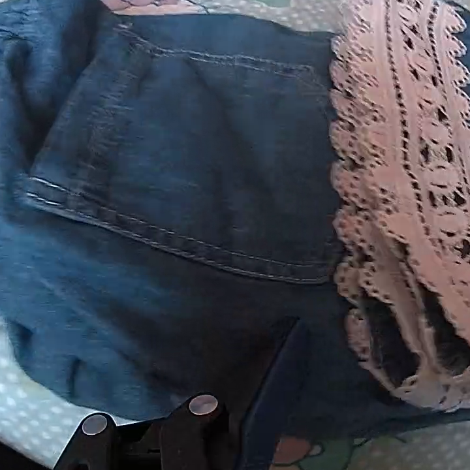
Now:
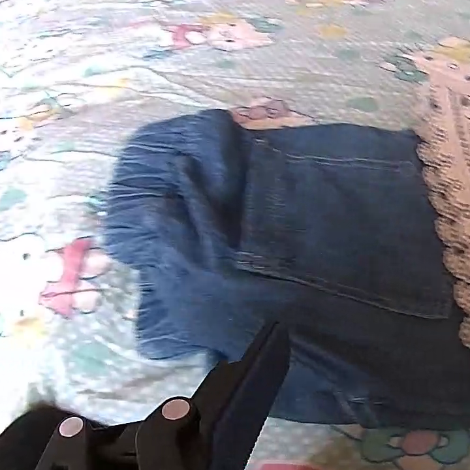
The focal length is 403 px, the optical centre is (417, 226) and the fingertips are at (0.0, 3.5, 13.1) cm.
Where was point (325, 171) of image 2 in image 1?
[195, 68]
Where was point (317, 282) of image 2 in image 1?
[131, 227]
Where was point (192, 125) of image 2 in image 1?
[38, 0]
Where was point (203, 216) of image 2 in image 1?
[6, 123]
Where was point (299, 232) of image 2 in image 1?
[128, 147]
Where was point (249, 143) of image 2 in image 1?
[107, 28]
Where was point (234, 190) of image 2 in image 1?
[61, 87]
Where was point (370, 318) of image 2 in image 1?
[207, 280]
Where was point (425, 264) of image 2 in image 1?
[307, 196]
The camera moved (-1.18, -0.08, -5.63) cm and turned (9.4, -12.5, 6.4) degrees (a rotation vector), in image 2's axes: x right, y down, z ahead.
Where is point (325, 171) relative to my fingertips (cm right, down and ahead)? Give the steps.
Match in image 1: (195, 68)
Lens distortion: too large to triangulate
Estimated depth ~ 22.0 cm
Right of the camera ~ -5.2 cm
Down from the camera ~ -3.1 cm
From the fingertips = (right, down, depth) - fingertips = (-5.2, -3.1, 22.0) - (0.0, 3.5, 13.1) = (-5.2, -6.6, 8.9) cm
Between the fingers? no
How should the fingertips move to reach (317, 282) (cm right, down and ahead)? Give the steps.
Match in image 1: (131, 227)
Lens distortion: too large to triangulate
Estimated depth ~ 15.4 cm
Right of the camera = (x - centre x) * depth / focal length = (317 - 417) * 15.4 / 403 = -3.8 cm
Down from the camera = (y - centre y) * depth / focal length = (282 - 226) * 15.4 / 403 = 2.1 cm
From the fingertips = (right, down, depth) - fingertips = (-3.8, 2.1, 15.4) - (0.0, 3.5, 13.1) = (-3.8, -1.4, 2.3) cm
Between the fingers? no
